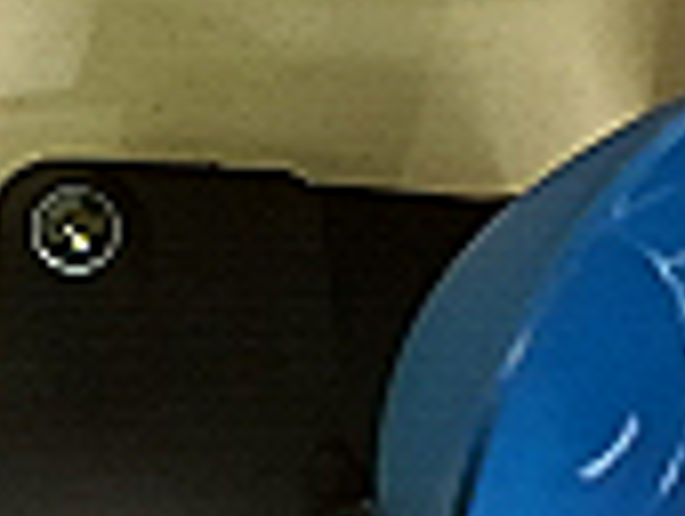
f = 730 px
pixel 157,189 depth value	489 millimetres
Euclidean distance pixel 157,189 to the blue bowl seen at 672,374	368 millimetres
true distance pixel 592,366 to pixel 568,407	11 millimetres
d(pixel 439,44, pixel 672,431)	856 millimetres
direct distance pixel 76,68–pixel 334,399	530 millimetres
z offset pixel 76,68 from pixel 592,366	612 millimetres
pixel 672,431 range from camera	198 millimetres
